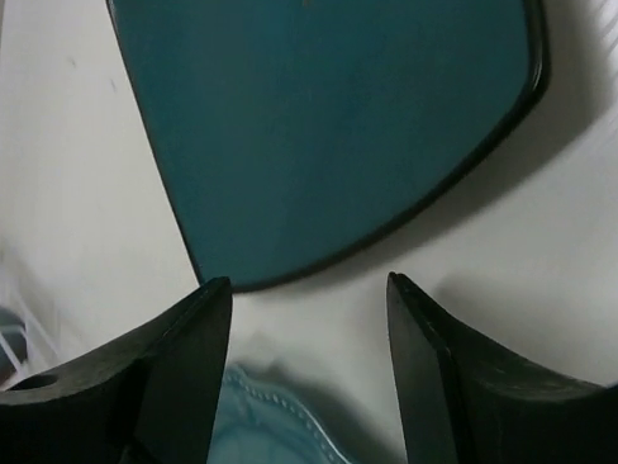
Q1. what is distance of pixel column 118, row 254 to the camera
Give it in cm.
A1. That's 35.1 cm.

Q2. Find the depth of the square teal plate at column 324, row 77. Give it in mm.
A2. 171 mm from the camera.

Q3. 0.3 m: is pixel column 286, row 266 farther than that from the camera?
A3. no

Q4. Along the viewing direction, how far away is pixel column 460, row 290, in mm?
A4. It's 162 mm away.

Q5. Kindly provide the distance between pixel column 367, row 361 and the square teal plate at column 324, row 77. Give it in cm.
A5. It's about 10.7 cm.

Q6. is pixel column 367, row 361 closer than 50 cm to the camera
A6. yes

